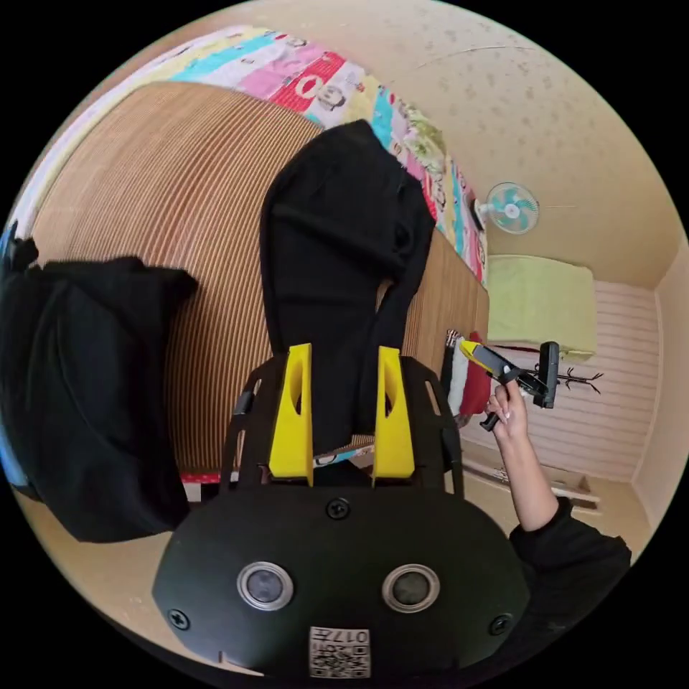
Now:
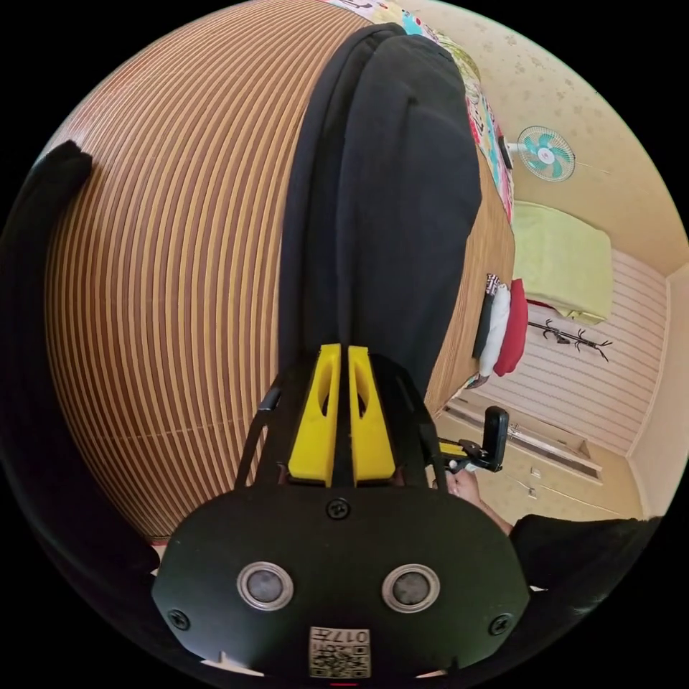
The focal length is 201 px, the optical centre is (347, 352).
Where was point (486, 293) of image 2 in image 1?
[446, 346]
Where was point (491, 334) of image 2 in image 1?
[453, 380]
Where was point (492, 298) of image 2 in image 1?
[453, 350]
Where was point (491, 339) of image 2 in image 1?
[453, 385]
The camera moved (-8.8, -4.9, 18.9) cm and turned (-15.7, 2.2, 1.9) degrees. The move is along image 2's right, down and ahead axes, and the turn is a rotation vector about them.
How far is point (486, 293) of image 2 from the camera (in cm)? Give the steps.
Match in image 1: (446, 346)
Lens distortion: too large to triangulate
Depth ≈ 55.8 cm
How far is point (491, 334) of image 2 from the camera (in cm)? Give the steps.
Match in image 1: (453, 380)
Lens distortion: too large to triangulate
Depth ≈ 58.3 cm
